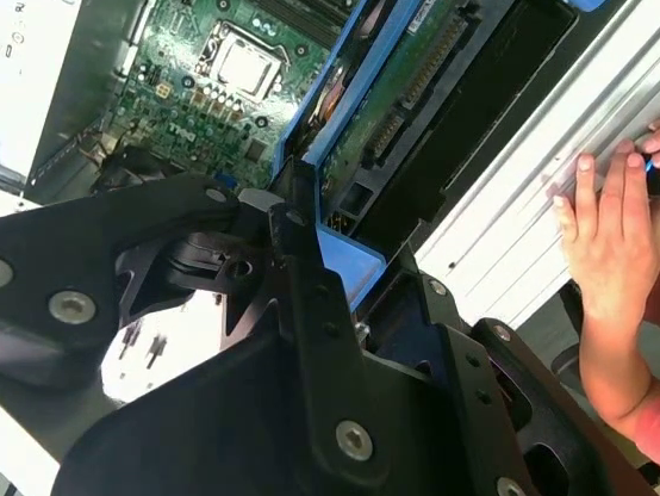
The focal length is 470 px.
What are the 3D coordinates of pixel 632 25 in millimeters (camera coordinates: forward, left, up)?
(427, -273, 201)

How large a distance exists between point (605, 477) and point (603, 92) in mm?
469

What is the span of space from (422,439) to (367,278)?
0.050 meters

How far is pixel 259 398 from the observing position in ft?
0.247

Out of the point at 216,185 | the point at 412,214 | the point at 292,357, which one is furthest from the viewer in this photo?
the point at 412,214

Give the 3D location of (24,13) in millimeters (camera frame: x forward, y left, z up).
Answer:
(256, 175, 134)

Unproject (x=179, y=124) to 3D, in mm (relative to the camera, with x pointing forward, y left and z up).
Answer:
(439, 143, 117)

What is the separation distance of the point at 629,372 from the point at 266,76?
0.587 meters

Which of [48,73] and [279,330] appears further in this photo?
[48,73]

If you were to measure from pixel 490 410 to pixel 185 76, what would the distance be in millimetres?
407

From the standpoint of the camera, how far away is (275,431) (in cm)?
7.2

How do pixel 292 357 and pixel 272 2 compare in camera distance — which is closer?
pixel 292 357

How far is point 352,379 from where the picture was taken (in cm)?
7.7

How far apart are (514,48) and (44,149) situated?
32.1cm

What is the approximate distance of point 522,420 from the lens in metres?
0.110

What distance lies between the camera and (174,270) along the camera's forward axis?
0.105 meters

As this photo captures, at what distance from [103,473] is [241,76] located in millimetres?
403

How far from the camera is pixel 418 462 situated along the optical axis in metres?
0.078

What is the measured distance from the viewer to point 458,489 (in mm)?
75

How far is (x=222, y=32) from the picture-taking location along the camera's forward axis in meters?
0.396

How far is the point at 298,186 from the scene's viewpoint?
137mm

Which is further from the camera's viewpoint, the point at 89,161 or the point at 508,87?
the point at 89,161

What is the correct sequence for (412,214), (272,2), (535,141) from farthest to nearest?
(535,141) → (272,2) → (412,214)
